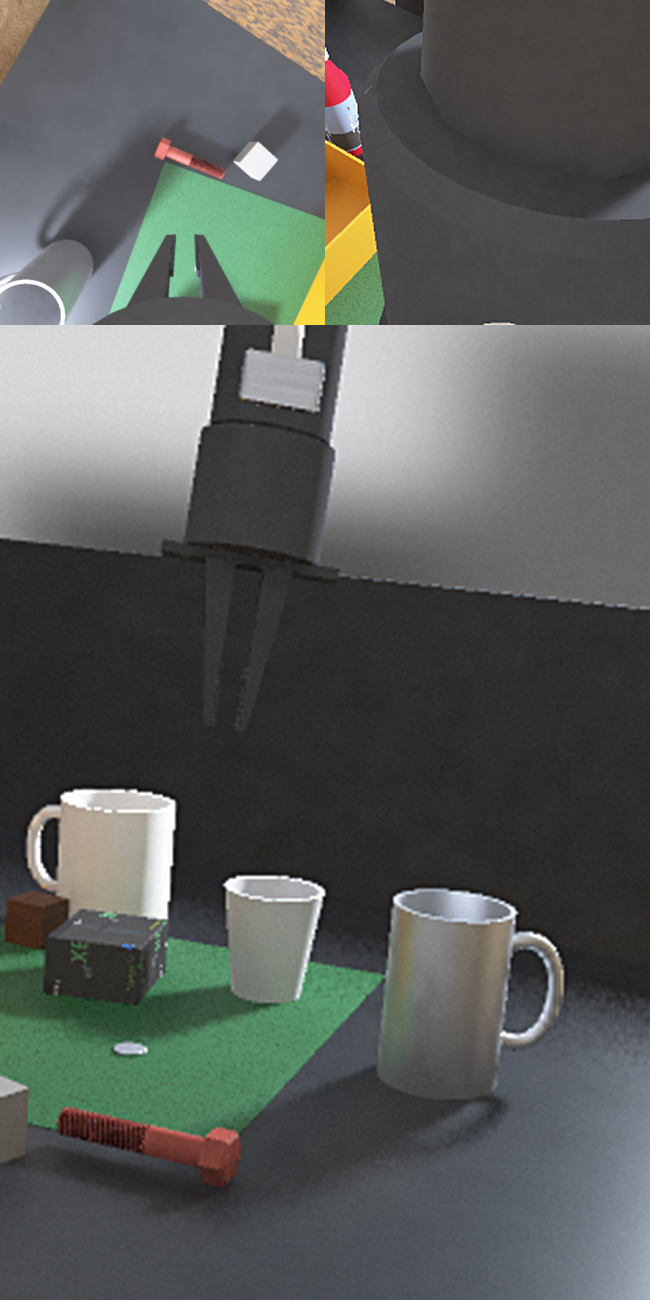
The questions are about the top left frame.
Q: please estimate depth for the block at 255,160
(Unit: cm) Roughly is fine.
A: around 35 centimeters
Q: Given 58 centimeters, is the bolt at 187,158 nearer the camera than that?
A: yes
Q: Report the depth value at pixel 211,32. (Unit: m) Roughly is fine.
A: around 0.37 meters
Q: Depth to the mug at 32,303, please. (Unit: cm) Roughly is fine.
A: around 35 centimeters
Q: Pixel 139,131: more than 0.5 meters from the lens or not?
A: no
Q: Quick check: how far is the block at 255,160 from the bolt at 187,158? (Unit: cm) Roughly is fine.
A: around 9 centimeters
